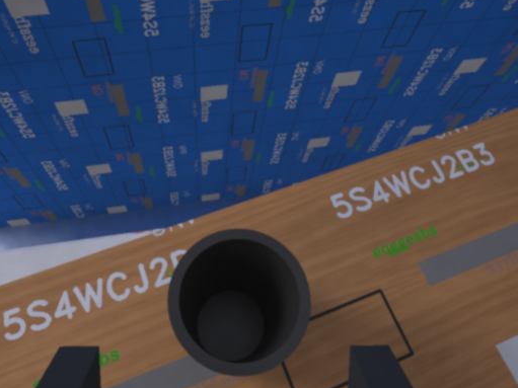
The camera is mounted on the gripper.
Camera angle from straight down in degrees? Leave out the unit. 23
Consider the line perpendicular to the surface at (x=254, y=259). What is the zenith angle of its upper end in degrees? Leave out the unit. 85
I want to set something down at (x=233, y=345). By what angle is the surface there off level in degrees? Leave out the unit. 0
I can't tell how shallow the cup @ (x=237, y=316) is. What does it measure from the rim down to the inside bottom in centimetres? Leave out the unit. 6.5
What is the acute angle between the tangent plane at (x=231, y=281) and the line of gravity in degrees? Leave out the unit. 5
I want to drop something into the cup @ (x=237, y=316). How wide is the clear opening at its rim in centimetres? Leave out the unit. 4.2
